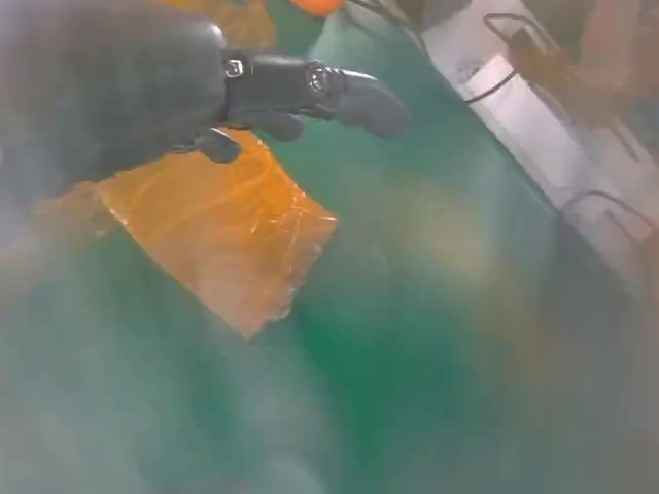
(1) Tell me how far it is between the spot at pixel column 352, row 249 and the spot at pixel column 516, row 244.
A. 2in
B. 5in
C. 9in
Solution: C
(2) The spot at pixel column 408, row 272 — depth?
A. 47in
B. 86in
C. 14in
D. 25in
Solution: C
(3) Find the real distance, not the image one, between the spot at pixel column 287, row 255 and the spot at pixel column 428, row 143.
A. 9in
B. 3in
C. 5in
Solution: A
